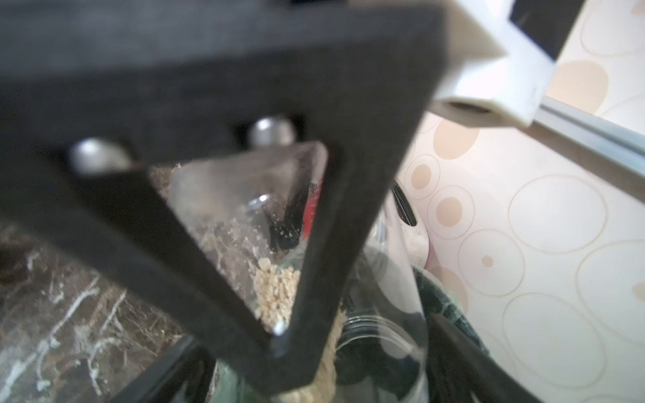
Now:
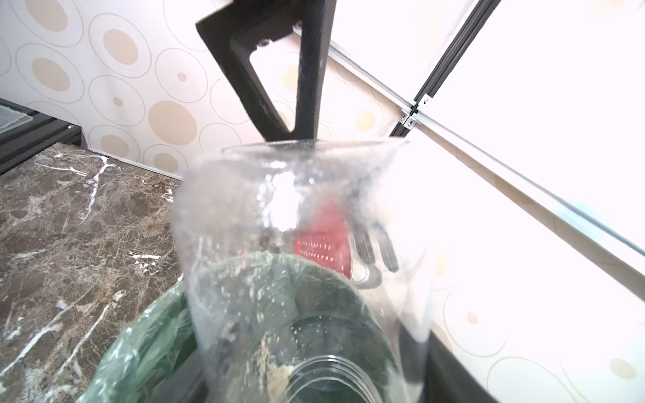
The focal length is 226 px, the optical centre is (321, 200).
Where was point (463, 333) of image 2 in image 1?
[478, 276]
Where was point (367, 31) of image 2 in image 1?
out of view
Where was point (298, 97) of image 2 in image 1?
moved
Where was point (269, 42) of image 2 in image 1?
moved
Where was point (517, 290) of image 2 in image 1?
[535, 229]
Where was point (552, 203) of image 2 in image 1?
[577, 130]
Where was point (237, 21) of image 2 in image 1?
moved
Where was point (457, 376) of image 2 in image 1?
on the gripper
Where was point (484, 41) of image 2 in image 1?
out of view
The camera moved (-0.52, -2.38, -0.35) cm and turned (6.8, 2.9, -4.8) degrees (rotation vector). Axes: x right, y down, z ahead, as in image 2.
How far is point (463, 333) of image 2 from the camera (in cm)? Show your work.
Same point in image 1: (478, 276)
Lens distortion: small, but non-square pixels can throw off triangulation
Estimated depth ≈ 39.4 cm
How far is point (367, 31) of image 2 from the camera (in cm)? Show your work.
Same point in image 1: out of view, so can't triangulate
Estimated depth ≈ 51.5 cm
